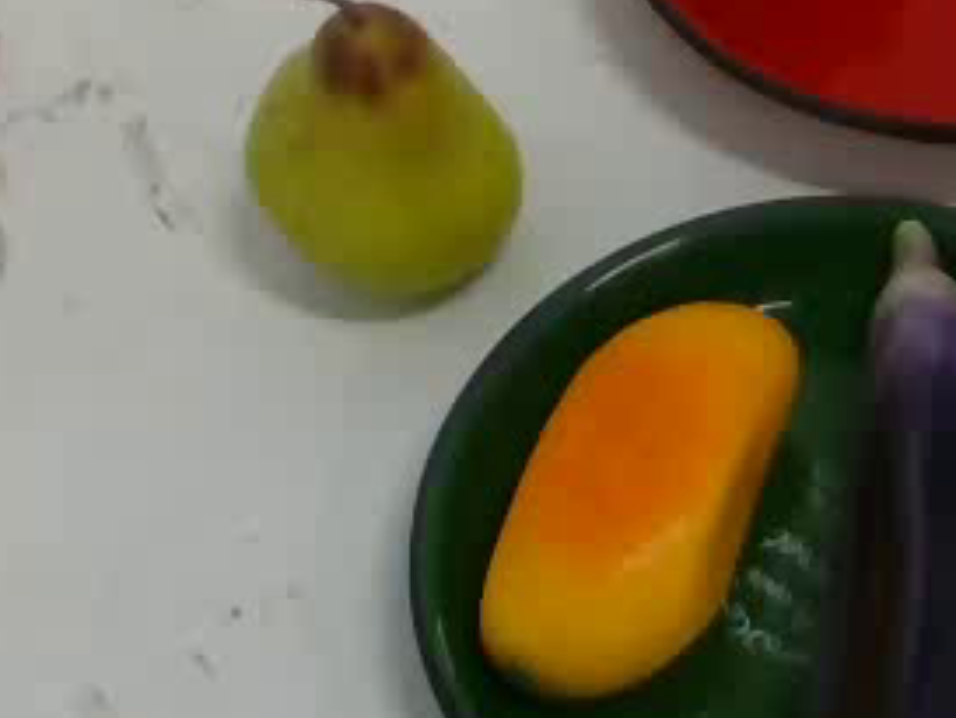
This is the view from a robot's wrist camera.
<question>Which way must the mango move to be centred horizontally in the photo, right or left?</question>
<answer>left</answer>
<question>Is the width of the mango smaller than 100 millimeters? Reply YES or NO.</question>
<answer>YES</answer>
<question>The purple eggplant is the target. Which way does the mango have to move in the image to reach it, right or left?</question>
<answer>right</answer>
